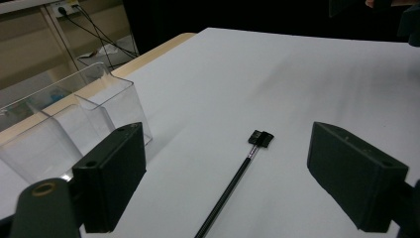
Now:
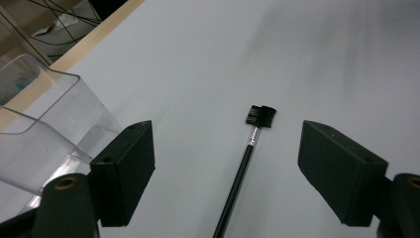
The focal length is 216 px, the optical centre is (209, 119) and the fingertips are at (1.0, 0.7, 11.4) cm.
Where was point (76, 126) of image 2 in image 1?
[121, 117]
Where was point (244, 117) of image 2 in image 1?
[247, 138]
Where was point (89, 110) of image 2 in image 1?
[133, 109]
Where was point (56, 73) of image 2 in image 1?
[115, 78]
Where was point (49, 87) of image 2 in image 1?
[104, 89]
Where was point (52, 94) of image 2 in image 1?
[107, 93]
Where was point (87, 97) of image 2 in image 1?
[133, 99]
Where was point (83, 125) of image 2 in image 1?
[125, 118]
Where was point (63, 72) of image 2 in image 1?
[121, 78]
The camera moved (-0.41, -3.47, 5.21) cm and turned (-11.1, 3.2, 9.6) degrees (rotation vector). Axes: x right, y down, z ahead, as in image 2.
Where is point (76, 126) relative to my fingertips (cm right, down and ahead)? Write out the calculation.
Same point in image 1: (121, 117)
Lens distortion: small
Corrected for the turn = (121, 117) rotated by (11.1, -3.2, -9.6) degrees = (103, 91)
Disparity in y = 91 − 126 = -35 px
Pixels from centre = 91 − 119 = -28 px
Depth = (focal length × move down − pixels from centre × move ahead) / disparity = (216 × (-3.47) − (-28) × 5.21) / (-35) = (-749.52 − (-145.88)) / (-35) = -603.64 / (-35) = 17.2 cm
Right of the camera ≈ -10.7 cm
Down from the camera ≈ 0.6 cm
From the fingertips = (right, down, depth) − fingertips = (-10.7, 0.6, 17.2) − (1.0, 0.7, 11.4) = (-11.7, -0.1, 5.8) cm
Is that point where the fingertips would close? no
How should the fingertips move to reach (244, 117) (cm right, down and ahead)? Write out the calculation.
Same point in image 1: (247, 138)
Lens distortion: small
Corrected for the turn = (247, 138) rotated by (11.1, -3.2, -9.6) degrees = (234, 91)
Disparity in y = 91 − 117 = -26 px
Pixels from centre = 91 − 119 = -28 px
Depth = (focal length × move down − pixels from centre × move ahead) / disparity = (216 × (-3.47) − (-28) × 5.21) / (-26) = (-749.52 − (-145.88)) / (-26) = -603.64 / (-26) = 23.2 cm
Right of the camera = (x − centre x) × depth / focal length = (244 − 209) × 23.2 / 216 = 3.8 cm
Down from the camera = (y − centre y) × depth / focal length = (117 − 119) × 23.2 / 216 = -0.2 cm
From the fingertips = (right, down, depth) − fingertips = (3.8, -0.2, 23.2) − (1.0, 0.7, 11.4) = (2.8, -0.9, 11.8) cm
Is that point where the fingertips would close? no
